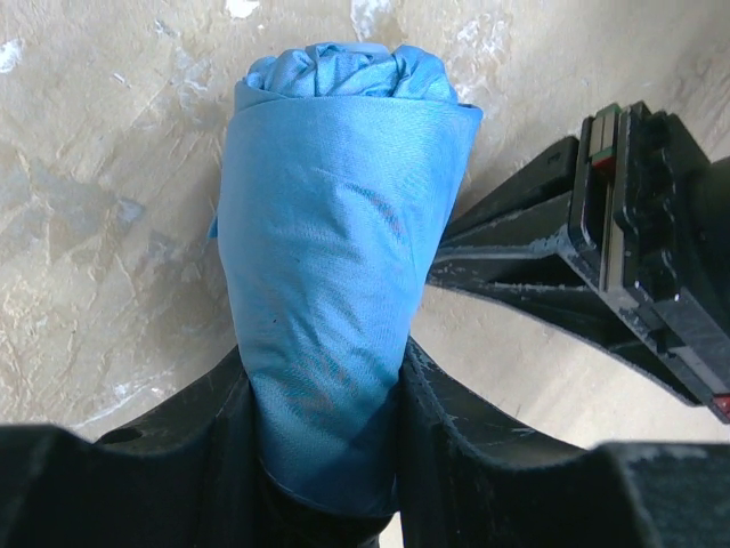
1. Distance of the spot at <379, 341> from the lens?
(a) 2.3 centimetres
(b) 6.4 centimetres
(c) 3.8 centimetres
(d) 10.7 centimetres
(d) 10.7 centimetres
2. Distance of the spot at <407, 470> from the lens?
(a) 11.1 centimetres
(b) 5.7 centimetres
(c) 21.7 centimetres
(a) 11.1 centimetres
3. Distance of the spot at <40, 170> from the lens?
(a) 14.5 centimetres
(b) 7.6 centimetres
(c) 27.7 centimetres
(a) 14.5 centimetres
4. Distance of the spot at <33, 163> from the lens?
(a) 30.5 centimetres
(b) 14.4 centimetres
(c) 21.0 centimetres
(b) 14.4 centimetres
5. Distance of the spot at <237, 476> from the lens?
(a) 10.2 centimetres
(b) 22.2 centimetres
(a) 10.2 centimetres
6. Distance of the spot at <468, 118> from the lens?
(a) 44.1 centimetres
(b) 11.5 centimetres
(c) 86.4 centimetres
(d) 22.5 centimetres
(b) 11.5 centimetres
